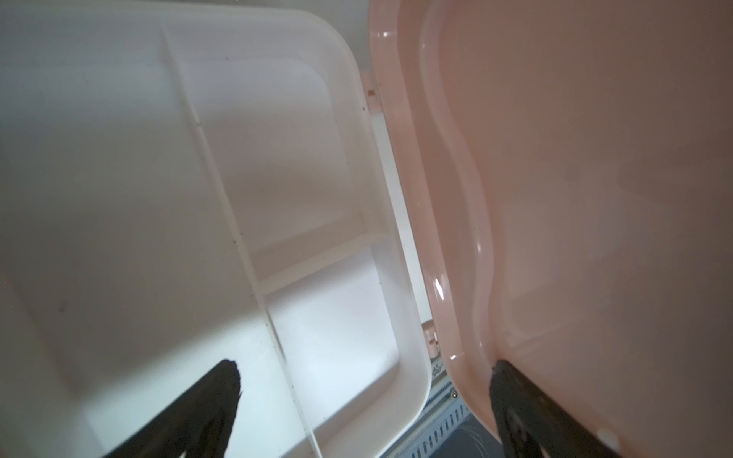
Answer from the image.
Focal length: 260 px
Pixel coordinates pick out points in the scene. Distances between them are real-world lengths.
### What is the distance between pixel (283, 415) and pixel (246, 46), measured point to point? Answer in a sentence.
The direct distance between pixel (283, 415) and pixel (246, 46) works out to 17.4cm.

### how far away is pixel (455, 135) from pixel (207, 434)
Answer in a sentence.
From pixel (207, 434) to pixel (455, 135) it is 14.8cm.

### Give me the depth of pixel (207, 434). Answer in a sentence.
Pixel (207, 434) is at a depth of 7.9cm.

